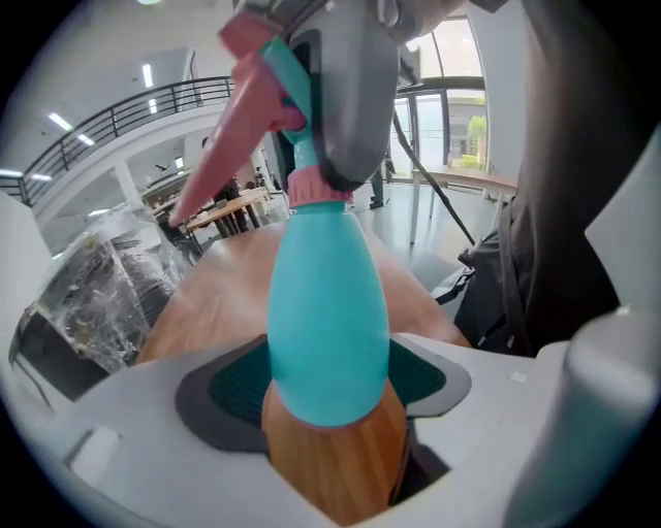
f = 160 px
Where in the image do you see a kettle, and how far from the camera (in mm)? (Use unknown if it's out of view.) unknown
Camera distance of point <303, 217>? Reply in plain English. It's roughly 77 millimeters from the lens.
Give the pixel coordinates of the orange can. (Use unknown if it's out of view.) unknown
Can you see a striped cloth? no
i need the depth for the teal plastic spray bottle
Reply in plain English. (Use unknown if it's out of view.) Somewhere near 73 millimeters.
